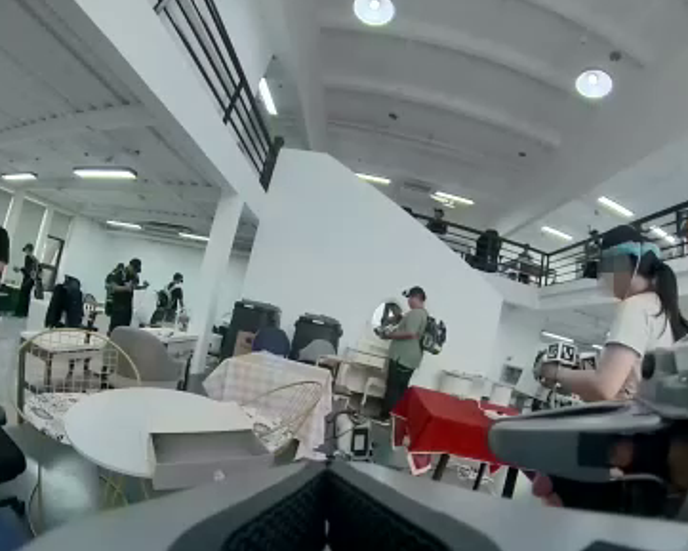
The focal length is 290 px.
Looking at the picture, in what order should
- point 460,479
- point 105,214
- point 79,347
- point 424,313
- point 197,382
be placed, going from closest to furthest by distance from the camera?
point 79,347, point 460,479, point 197,382, point 424,313, point 105,214

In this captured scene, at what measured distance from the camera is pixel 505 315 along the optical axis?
6.863 metres

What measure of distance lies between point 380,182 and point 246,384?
8284 mm

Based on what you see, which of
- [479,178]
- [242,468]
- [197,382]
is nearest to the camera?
[242,468]

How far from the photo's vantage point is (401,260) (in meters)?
4.398

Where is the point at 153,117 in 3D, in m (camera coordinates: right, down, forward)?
(-1.684, -1.504, 2.216)

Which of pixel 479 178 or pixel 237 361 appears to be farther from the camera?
pixel 479 178

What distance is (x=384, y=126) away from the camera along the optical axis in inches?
267.65

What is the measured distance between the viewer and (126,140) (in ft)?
9.505

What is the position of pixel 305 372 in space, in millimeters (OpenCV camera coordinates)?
(-271, 692, 1960)

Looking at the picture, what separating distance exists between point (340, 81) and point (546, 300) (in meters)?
6.360

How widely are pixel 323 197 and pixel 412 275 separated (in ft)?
6.092

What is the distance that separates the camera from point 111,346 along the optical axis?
3.822 feet

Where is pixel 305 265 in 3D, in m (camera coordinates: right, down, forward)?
(-0.573, -0.150, 4.343)

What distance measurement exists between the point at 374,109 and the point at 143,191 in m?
5.086

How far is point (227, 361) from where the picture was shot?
1.602m

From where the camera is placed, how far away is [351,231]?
4466 millimetres

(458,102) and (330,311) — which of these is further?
(458,102)

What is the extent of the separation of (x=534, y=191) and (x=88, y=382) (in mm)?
9736

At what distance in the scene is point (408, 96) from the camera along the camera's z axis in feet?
18.746

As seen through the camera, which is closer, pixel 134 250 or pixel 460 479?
pixel 460 479

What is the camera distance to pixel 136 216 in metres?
5.526

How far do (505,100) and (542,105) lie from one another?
0.725 metres
